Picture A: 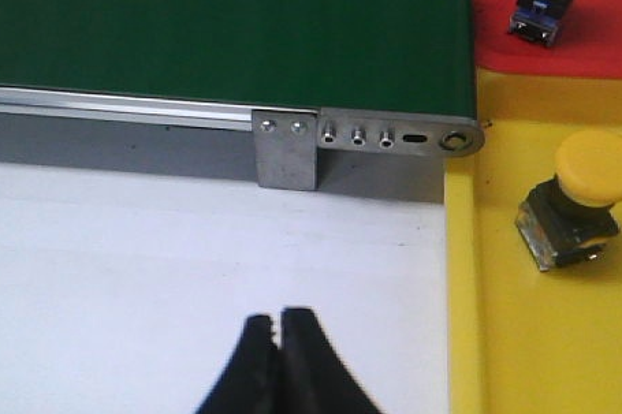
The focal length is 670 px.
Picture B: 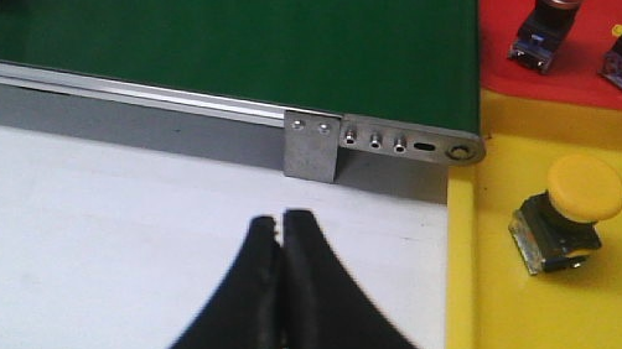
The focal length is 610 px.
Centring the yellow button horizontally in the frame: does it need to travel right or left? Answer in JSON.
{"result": "left"}

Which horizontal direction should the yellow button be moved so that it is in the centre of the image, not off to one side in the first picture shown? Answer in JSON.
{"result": "left"}

